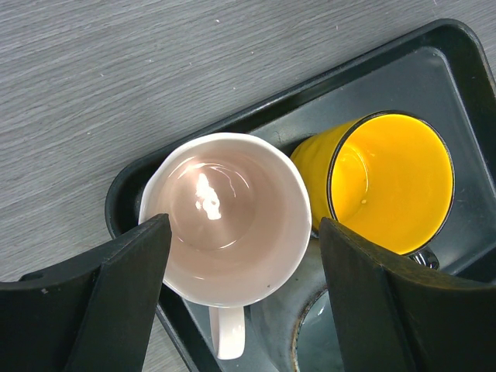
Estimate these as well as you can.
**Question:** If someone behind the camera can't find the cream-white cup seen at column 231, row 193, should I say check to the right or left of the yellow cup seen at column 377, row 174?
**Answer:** left

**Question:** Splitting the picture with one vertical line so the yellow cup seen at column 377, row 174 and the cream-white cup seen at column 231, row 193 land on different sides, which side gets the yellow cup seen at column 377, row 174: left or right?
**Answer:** right

